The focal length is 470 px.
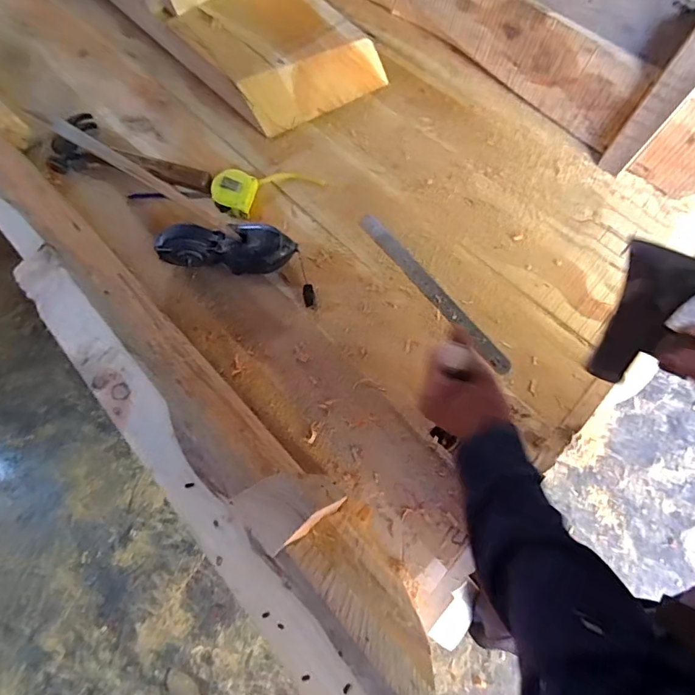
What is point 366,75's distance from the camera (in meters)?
0.848

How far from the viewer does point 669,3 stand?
659 millimetres

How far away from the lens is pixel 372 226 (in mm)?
754

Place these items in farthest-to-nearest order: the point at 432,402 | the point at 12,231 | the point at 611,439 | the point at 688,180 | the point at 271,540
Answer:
the point at 611,439 → the point at 688,180 → the point at 12,231 → the point at 432,402 → the point at 271,540

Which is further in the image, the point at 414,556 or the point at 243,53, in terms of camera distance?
the point at 243,53

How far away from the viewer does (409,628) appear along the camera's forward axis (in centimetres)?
45.3

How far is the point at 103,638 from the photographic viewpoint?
4.072ft

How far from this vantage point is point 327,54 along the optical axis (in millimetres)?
805

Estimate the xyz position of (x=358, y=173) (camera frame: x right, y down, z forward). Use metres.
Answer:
(0.019, -0.297, 0.791)

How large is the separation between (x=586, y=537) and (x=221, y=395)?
1124 mm

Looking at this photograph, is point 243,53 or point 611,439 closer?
point 243,53

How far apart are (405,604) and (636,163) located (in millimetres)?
791

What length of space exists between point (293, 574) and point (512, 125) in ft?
2.730

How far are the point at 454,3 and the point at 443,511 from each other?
0.859 meters

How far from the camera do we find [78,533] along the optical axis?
137.7 centimetres

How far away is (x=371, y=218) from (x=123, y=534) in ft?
3.869

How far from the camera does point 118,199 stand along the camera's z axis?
0.750 meters

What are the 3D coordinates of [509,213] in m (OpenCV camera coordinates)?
(0.269, -0.223, 0.773)

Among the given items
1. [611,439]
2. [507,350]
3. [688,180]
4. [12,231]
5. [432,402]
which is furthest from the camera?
[611,439]

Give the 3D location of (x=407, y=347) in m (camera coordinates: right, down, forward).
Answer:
(0.088, 0.000, 0.681)

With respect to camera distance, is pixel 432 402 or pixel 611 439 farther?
pixel 611 439

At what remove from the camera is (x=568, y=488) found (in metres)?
1.293

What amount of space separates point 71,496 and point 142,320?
1137mm
